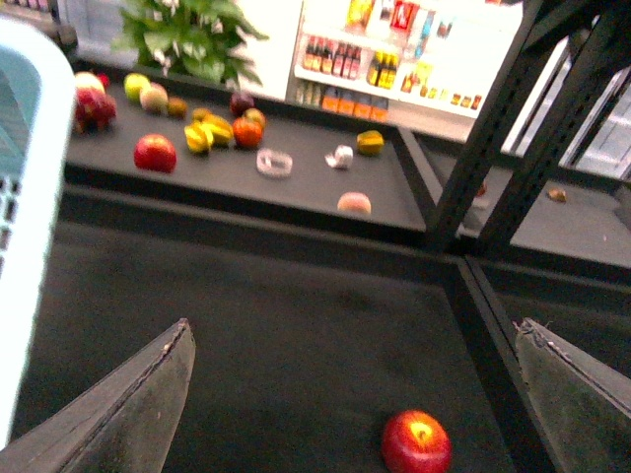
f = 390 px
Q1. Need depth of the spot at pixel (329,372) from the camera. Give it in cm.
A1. Around 58.3 cm

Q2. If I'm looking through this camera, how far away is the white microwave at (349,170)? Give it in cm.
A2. The camera can't see the white microwave from here.

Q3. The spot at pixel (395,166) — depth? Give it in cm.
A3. Around 131.2 cm

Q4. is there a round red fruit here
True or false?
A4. True

